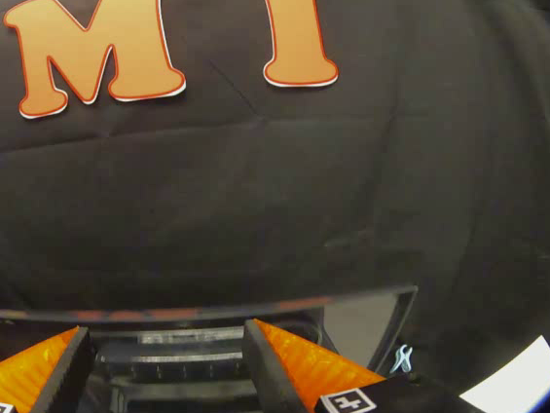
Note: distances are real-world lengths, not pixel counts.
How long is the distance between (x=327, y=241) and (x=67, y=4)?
0.857 metres

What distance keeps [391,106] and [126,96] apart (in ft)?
1.907

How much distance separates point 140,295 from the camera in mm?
763

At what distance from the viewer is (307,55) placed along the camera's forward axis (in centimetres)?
59.1

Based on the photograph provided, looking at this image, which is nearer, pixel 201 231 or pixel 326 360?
pixel 326 360

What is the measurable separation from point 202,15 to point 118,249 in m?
0.637

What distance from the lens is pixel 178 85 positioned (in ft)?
1.819

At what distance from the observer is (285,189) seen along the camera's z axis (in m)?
0.693

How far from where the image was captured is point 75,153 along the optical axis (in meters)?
0.564

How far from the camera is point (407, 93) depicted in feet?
2.205

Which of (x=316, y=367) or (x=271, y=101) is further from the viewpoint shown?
(x=271, y=101)

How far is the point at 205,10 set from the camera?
51.1 centimetres

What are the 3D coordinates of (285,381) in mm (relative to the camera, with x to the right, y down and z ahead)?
(9, 70, 98)

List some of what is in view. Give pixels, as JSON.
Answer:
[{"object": "lid", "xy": [214, 313]}]

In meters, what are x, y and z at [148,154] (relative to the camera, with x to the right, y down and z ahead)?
(-0.250, -0.123, 0.597)

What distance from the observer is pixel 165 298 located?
771 mm

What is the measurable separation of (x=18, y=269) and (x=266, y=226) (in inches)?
29.27

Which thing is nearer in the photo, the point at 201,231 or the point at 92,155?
the point at 92,155
